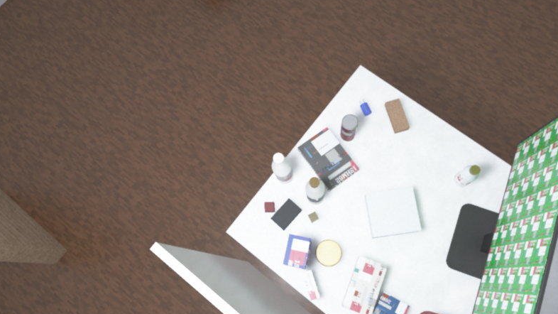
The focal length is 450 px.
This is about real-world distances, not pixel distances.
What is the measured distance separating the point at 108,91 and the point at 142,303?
47.52 inches

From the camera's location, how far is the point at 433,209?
1.46m

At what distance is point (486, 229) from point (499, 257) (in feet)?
0.78

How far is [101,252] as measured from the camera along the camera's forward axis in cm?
241.1

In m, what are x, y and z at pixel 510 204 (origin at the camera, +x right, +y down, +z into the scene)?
(0.648, 0.134, 1.244)

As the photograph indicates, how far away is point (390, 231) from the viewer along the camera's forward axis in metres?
1.40

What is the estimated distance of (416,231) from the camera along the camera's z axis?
1394 mm

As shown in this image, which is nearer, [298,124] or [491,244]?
[491,244]

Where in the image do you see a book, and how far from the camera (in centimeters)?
[328, 159], 151.0 centimeters

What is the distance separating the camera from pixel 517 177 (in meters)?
1.26

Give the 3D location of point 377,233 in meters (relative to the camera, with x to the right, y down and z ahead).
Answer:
(0.308, 0.239, 1.402)

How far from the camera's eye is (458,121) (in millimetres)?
2409

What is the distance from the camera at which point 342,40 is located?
102.24 inches

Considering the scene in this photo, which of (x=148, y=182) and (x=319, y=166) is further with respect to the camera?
(x=148, y=182)

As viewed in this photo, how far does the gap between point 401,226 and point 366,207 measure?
12.8 centimetres

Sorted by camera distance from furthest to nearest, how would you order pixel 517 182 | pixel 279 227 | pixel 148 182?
pixel 148 182 → pixel 279 227 → pixel 517 182

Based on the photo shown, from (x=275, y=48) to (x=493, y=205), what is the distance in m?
1.59

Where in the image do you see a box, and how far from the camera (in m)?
[392,212], 1.414 m

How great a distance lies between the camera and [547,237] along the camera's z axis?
0.96 metres
